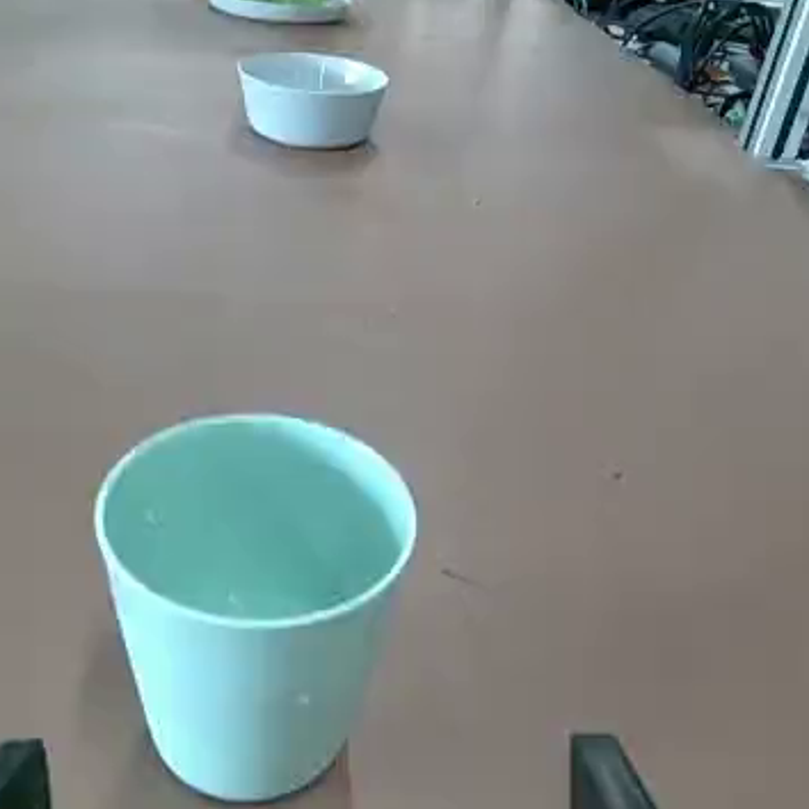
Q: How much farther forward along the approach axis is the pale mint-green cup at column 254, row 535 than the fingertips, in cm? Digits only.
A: 10.6
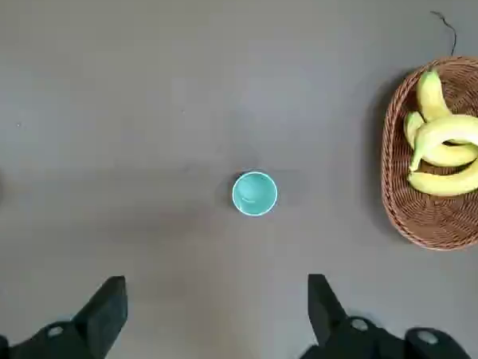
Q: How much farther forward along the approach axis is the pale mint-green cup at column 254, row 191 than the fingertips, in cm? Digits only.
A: 43.1
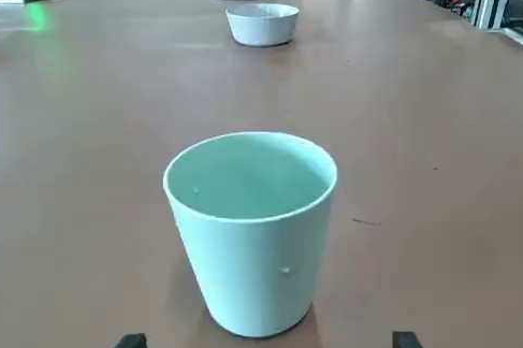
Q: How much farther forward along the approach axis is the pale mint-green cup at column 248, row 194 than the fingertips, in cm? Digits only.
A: 7.9
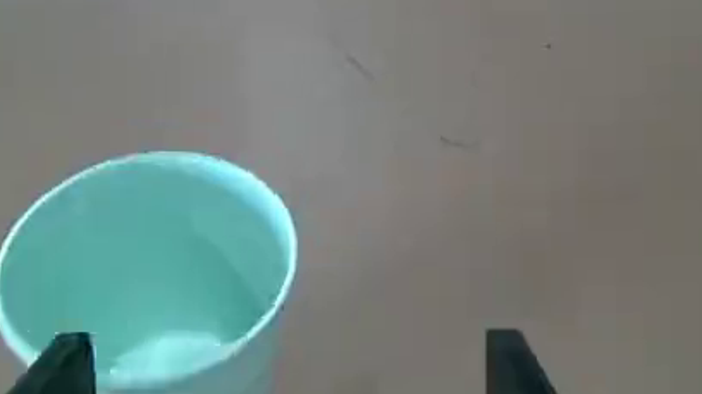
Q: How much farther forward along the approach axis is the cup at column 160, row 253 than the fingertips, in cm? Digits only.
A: 6.1
